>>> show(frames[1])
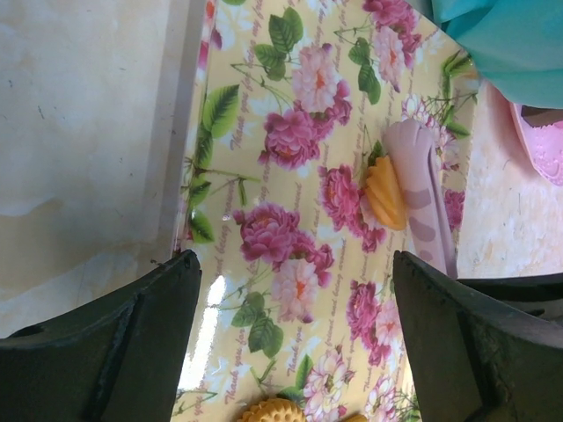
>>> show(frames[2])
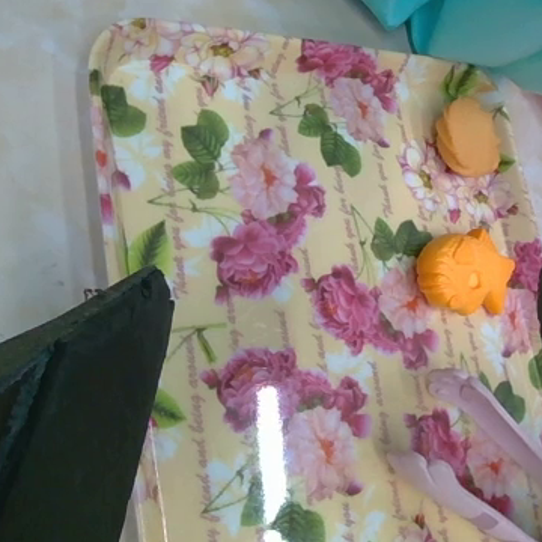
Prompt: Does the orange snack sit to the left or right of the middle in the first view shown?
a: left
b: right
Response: b: right

